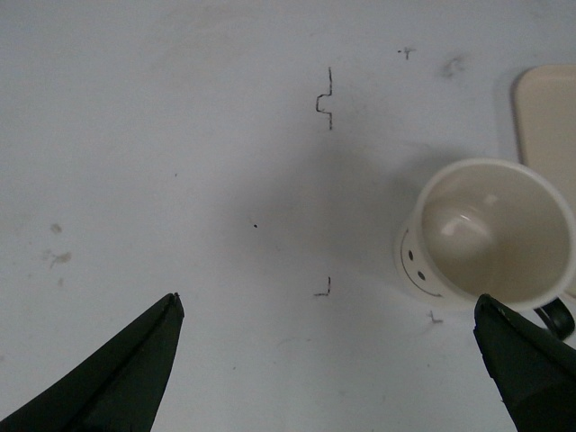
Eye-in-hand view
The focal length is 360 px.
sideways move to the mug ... 15.7 cm right
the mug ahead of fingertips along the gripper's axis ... 17.3 cm
